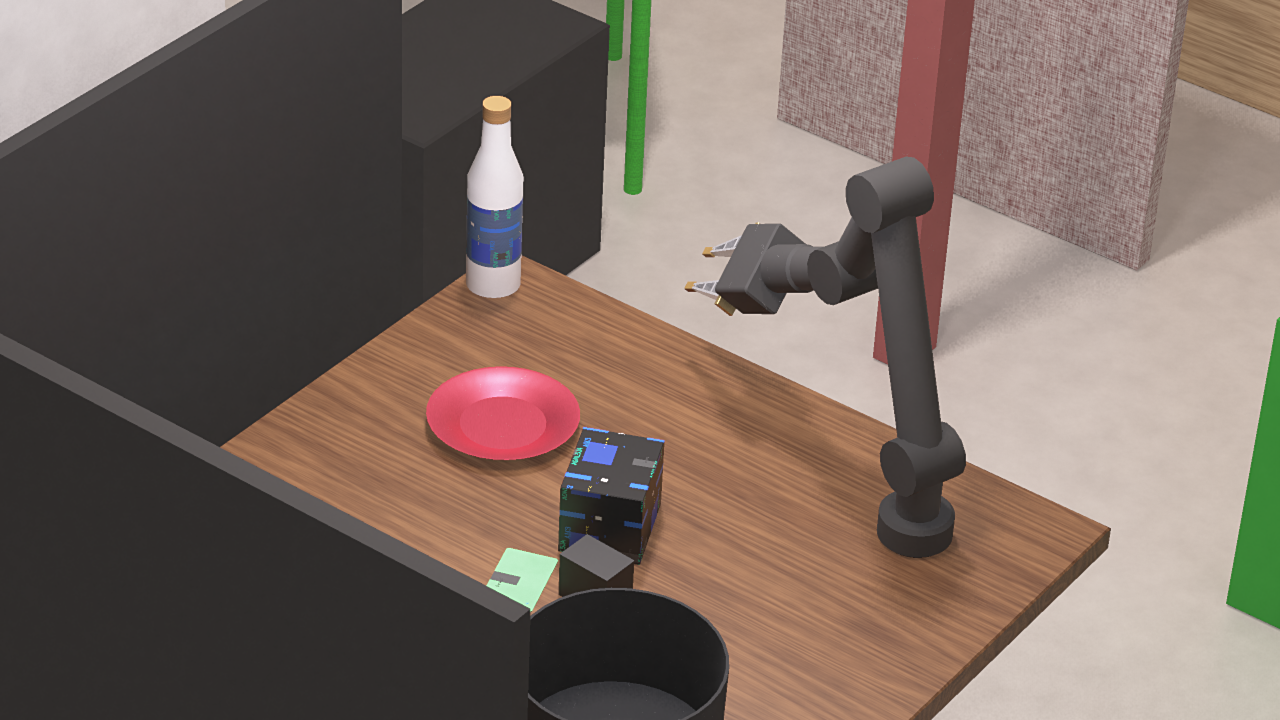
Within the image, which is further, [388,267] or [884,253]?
[388,267]

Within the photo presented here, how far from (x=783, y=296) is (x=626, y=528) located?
32.6 centimetres

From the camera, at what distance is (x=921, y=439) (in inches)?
139.89

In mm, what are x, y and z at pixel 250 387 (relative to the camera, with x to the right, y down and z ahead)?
(-430, 30, 4004)

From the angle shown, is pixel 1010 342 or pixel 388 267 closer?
pixel 388 267

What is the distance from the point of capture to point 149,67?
3636mm

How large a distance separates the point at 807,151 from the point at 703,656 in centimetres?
226.3

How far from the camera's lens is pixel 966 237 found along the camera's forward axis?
5374 mm

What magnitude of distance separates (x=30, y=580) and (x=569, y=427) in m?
0.838

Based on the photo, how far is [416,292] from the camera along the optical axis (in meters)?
4.948

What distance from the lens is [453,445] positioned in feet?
12.150

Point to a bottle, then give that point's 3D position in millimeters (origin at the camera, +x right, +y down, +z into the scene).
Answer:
(494, 208), at (-156, -162, 3875)

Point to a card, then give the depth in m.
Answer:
(522, 576), 3.566 m

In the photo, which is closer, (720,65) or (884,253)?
(884,253)

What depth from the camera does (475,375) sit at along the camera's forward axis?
149.77 inches

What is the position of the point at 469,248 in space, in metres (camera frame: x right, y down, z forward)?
(-0.185, -0.121, 3.925)

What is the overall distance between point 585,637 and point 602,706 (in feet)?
0.223

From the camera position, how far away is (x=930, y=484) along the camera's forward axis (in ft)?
11.704

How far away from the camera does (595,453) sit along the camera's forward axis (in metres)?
3.597
